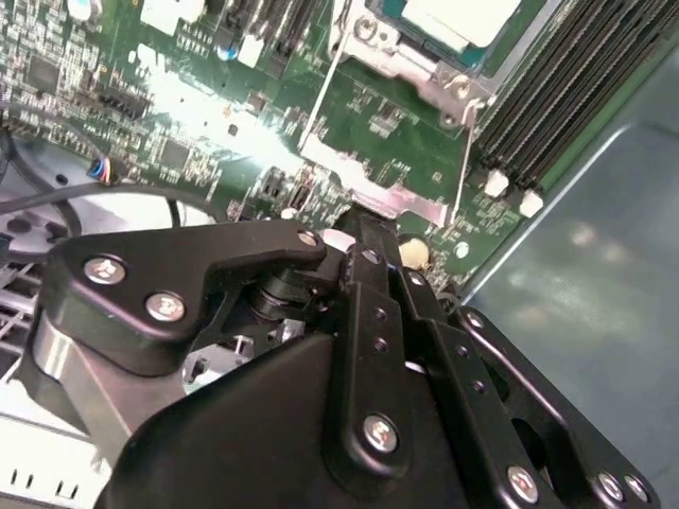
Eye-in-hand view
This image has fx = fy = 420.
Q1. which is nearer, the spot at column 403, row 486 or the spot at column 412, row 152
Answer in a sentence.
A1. Of the spot at column 403, row 486 and the spot at column 412, row 152, the one in front from the camera's view is the spot at column 403, row 486.

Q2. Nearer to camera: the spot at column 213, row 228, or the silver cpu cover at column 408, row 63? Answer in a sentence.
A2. When the spot at column 213, row 228 and the silver cpu cover at column 408, row 63 are compared by distance to the camera, the closer is the spot at column 213, row 228.

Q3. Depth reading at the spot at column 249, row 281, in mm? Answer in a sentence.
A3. The camera is separated from the spot at column 249, row 281 by 106 millimeters.

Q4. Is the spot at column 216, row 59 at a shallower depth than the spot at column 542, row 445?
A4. no

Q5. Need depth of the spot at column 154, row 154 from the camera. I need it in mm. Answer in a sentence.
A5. From the lens, the spot at column 154, row 154 is about 191 millimeters away.

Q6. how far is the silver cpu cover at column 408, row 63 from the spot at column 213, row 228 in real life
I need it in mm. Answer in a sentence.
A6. The distance from the spot at column 213, row 228 to the silver cpu cover at column 408, row 63 is 113 millimeters.

